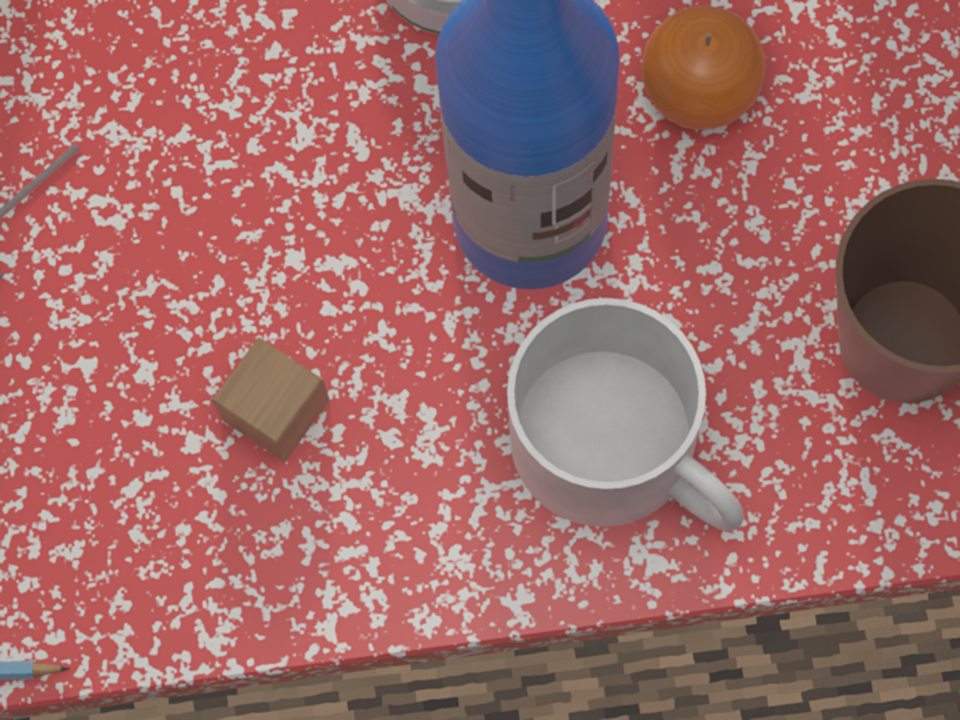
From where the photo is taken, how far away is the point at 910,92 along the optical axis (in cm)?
111.5

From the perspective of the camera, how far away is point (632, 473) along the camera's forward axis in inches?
41.69

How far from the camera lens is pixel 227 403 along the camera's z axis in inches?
40.94

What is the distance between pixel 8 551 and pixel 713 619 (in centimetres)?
33.5

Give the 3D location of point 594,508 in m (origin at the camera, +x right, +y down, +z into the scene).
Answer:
(0.052, 0.068, 1.022)

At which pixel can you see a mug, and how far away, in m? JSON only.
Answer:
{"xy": [612, 417], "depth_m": 1.067}

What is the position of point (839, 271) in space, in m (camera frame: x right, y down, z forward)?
(0.158, -0.039, 0.986)

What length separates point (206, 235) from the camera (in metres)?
1.104

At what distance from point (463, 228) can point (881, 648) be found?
2.736 feet

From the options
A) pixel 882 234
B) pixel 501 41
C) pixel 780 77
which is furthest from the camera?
pixel 780 77

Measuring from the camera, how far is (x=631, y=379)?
3.518 ft

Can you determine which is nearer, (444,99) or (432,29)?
(444,99)

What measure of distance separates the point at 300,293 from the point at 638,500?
0.662ft

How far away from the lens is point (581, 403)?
3.509 ft

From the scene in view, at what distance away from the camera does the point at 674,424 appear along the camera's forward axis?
1.065m

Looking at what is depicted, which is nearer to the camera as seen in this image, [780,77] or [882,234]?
[882,234]

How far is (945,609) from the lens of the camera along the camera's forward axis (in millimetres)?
1776

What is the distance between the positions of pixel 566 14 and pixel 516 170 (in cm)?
9.0
